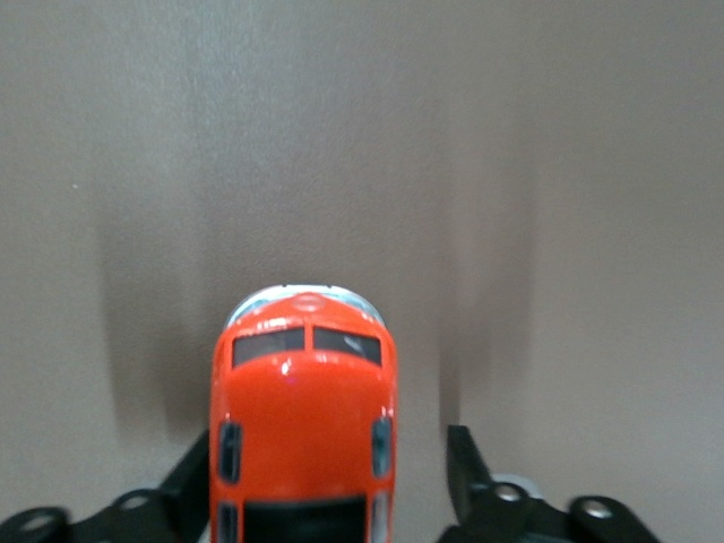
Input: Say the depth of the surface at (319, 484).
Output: Approx. 10.2cm.
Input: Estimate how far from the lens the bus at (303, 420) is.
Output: Approx. 10.3cm.
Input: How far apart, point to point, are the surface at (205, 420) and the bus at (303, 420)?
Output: Approx. 5.8cm.
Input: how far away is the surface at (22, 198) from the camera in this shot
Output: Approx. 13.1cm.
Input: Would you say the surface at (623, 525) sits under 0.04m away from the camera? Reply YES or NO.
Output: NO.
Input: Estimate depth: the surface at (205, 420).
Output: Approx. 14.4cm.
